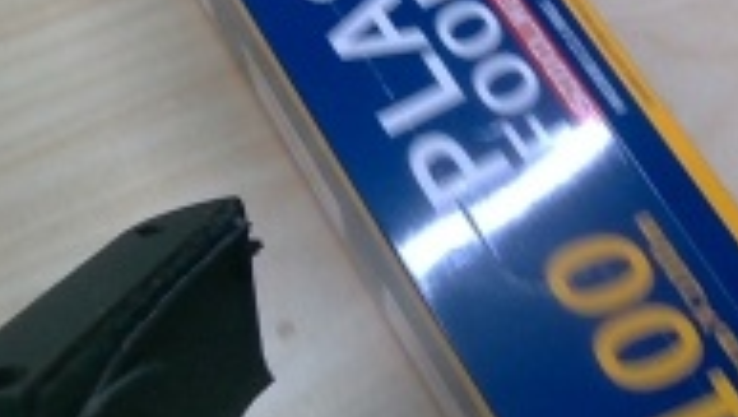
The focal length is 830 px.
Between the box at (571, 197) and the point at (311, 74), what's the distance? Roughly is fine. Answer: It's about 0.04 metres.
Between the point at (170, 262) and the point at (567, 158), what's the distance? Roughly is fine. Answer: It's about 0.07 metres.
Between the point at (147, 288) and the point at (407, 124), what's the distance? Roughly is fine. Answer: It's about 0.06 metres.
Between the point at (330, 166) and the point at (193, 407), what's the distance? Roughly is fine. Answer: It's about 0.06 metres.
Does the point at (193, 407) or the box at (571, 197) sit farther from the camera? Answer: Probably the box at (571, 197).
